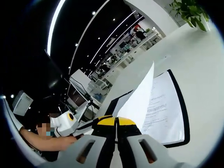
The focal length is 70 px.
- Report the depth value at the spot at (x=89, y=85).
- Roughly 3.95 meters.
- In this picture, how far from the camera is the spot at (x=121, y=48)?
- Roughly 5.39 meters.
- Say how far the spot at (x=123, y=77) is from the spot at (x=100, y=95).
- Roughly 3.37 meters.
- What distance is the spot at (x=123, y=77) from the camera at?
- Roughly 0.87 meters.
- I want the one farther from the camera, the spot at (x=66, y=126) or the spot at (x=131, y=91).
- The spot at (x=131, y=91).
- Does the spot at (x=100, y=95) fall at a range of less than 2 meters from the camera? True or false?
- False.
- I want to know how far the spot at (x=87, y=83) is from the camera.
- Roughly 4.50 meters.
